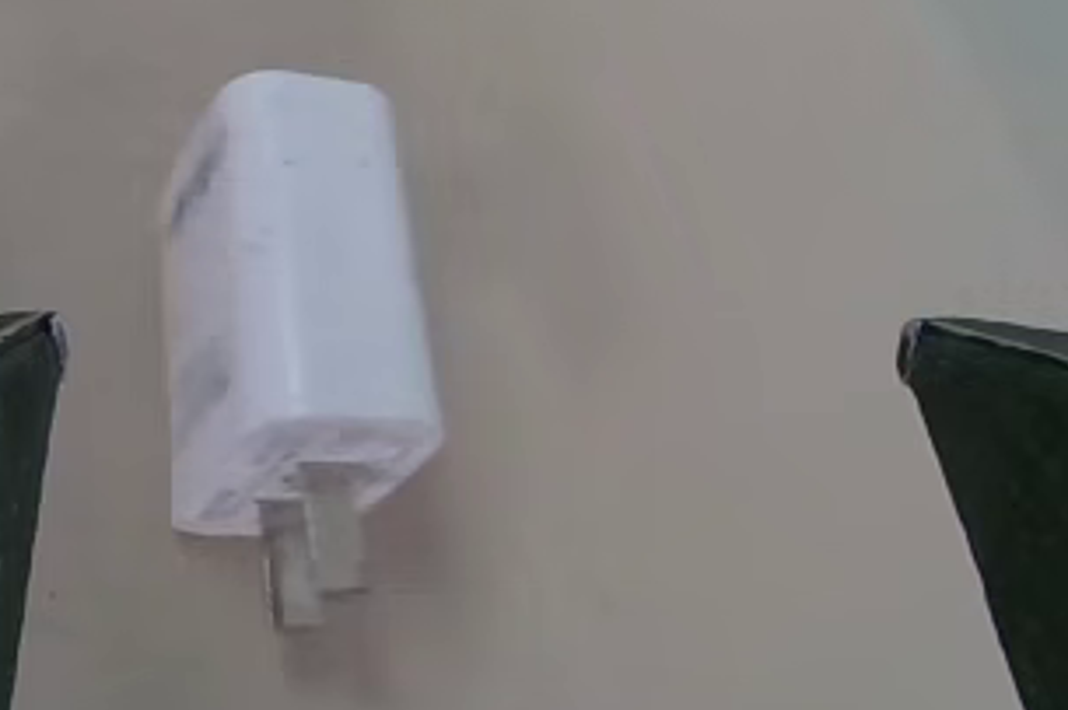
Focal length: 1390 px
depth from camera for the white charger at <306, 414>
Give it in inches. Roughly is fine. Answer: 6 inches
